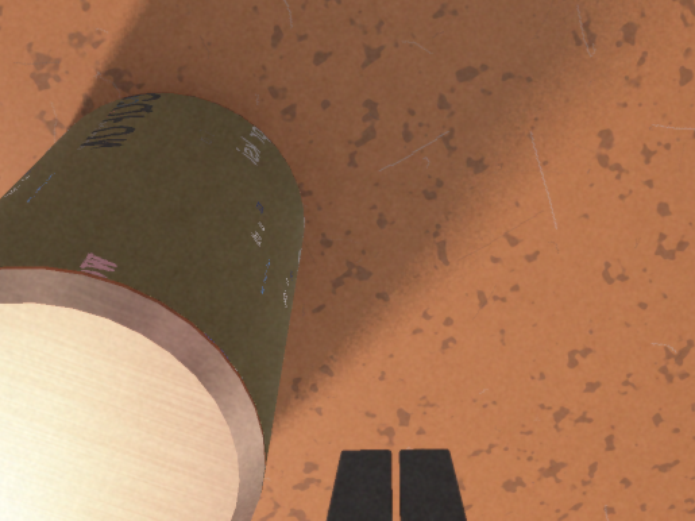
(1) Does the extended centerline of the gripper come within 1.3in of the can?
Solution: nope
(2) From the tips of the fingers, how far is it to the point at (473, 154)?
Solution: 5.4in
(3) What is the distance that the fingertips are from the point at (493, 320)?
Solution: 5.8in
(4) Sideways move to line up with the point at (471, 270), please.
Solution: right by 0.9in
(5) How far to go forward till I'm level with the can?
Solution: 1.0in
